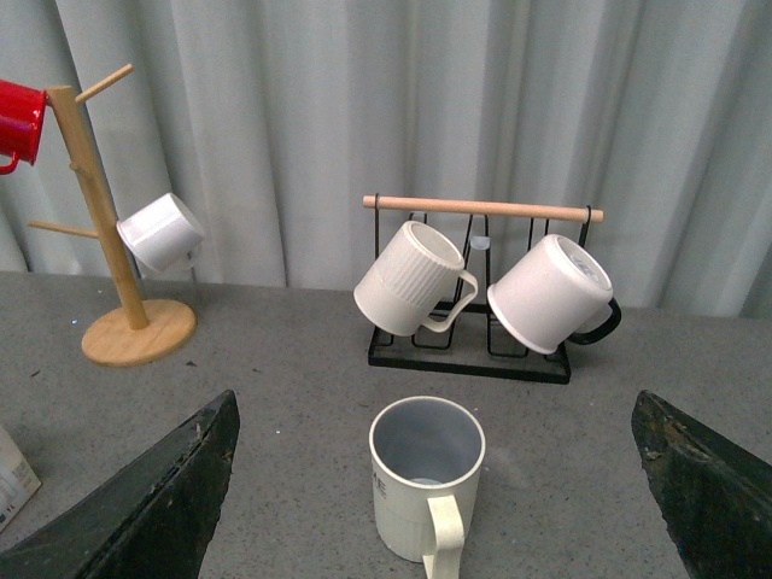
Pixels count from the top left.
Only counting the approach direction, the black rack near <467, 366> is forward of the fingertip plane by 343 millimeters.
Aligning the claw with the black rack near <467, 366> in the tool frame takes 79 millimeters right and 262 millimeters down.
